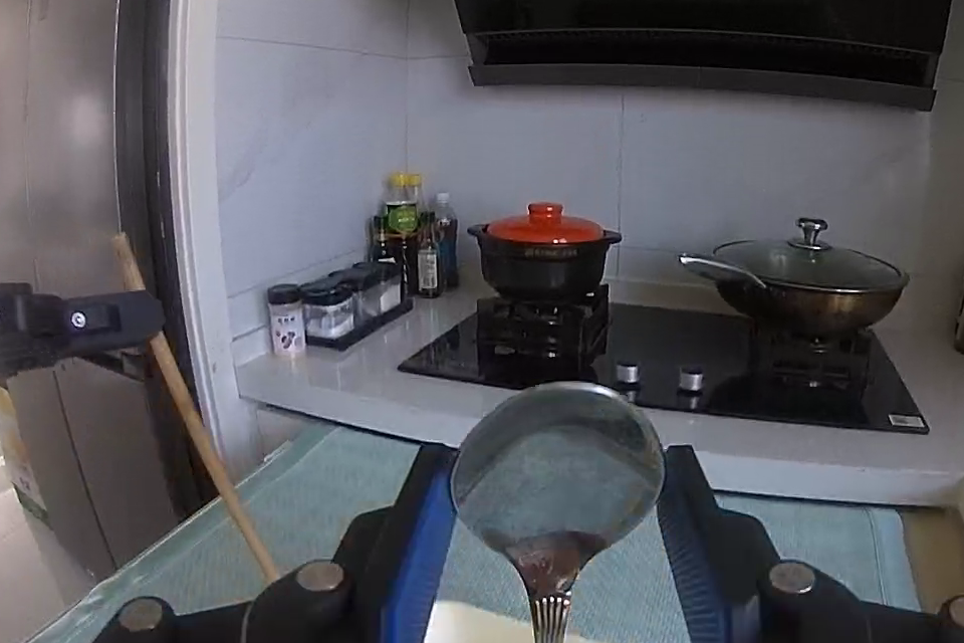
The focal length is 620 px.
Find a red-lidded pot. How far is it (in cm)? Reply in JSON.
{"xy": [543, 254], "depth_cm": 92.4}
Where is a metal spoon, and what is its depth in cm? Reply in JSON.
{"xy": [560, 471], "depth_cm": 10.4}
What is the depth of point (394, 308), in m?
1.112
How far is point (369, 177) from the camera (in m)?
1.177
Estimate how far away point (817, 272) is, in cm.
79.7
